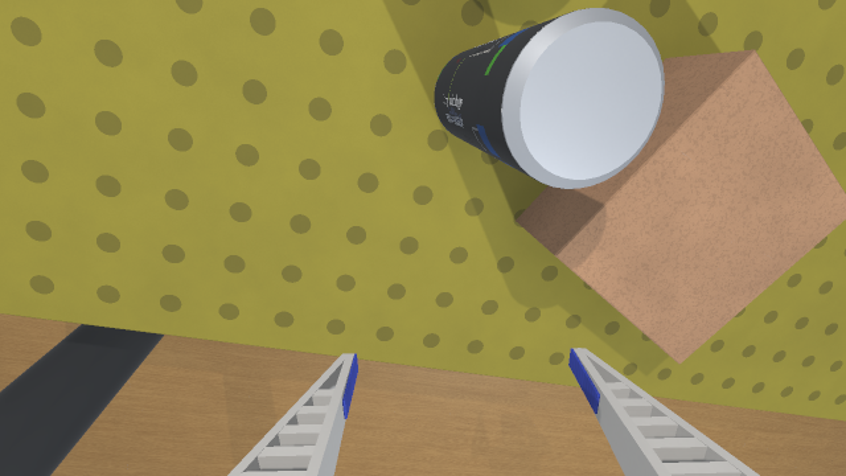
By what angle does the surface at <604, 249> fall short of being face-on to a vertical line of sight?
roughly 0°

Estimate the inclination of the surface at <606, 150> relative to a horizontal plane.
roughly 0°

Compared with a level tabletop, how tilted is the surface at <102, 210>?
roughly 0°

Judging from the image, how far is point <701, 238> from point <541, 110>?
roughly 17.4 centimeters

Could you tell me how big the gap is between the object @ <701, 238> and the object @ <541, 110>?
roughly 5.3 centimeters

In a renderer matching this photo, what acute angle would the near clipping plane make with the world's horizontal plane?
roughly 23°

